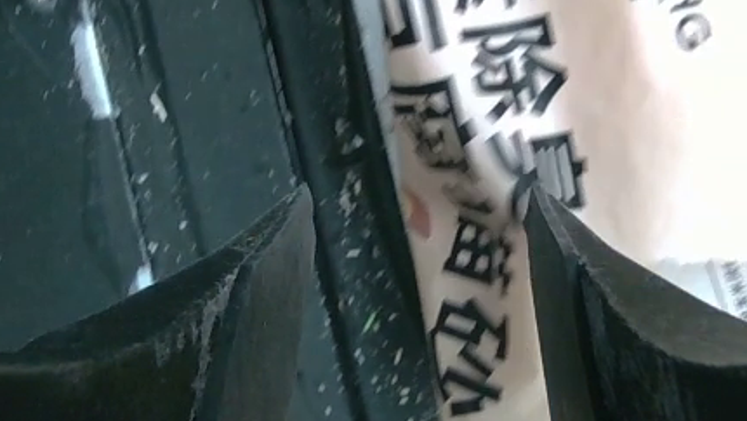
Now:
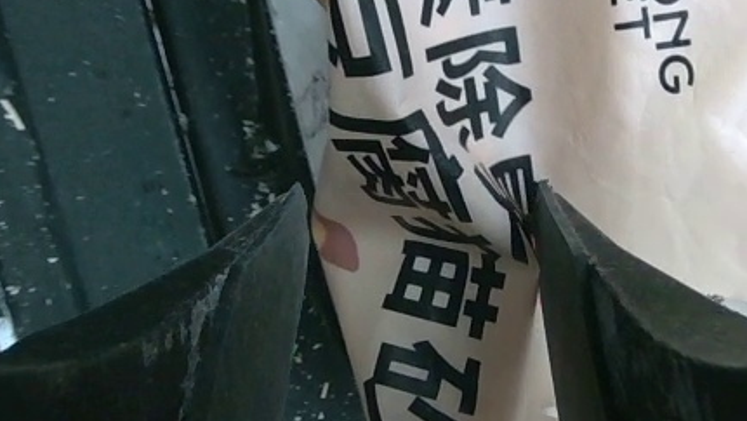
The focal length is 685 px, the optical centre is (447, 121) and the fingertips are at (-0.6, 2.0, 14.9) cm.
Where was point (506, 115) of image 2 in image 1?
[545, 93]
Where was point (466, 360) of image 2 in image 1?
[502, 315]
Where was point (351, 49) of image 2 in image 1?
[392, 27]
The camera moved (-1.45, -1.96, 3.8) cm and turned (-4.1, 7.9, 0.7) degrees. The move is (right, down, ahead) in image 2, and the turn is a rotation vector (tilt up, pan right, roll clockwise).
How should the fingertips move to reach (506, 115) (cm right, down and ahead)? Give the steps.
Same point in image 1: (545, 93)
Lens distortion: small
Without the rotation = (545, 93) rotated by (4.1, -7.9, -0.7) degrees = (449, 44)
Shift in y = 44 - 115 = -71 px
Pixels from centre = 44 - 121 = -77 px
Depth = (focal length * move down - pixels from centre * move ahead) / shift = (685 * (-1.96) - (-77) * 3.8) / (-71) = (-1342.6 - (-292.6)) / (-71) = -1050 / (-71) = 14.8 cm
Right of the camera = (x - centre x) * depth / focal length = (506 - 447) * 14.8 / 685 = 1.3 cm
Down from the camera = (y - centre y) * depth / focal length = (115 - 121) * 14.8 / 685 = -0.1 cm
Offset = (right, down, depth) - fingertips = (1.3, -0.1, 14.8) - (-0.6, 2.0, 14.9) = (1.9, -2.1, -0.1) cm
Between the fingers? no
